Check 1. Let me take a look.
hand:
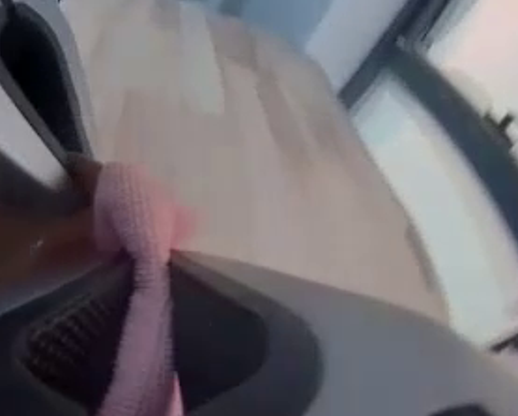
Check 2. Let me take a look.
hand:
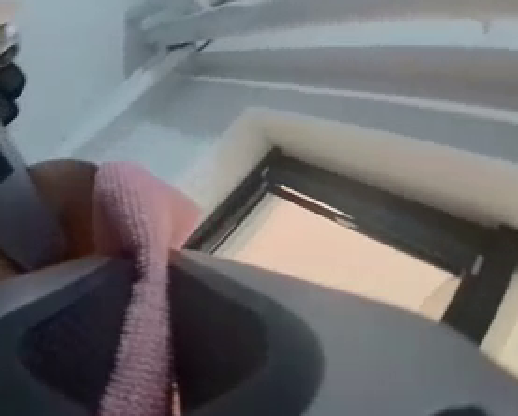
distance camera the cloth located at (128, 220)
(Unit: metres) Roughly 0.104 m.
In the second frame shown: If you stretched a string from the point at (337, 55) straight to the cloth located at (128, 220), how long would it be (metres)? Roughly 1.043 m.
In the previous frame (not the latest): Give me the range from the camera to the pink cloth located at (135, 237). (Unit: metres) Roughly 0.102 m.
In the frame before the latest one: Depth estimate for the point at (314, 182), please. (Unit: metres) Roughly 0.448 m.
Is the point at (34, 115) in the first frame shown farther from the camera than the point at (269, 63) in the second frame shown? No.
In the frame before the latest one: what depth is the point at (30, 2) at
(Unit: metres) Roughly 0.067 m.
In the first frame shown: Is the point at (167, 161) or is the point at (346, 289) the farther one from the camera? The point at (346, 289).
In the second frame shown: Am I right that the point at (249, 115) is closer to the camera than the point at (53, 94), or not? Yes.
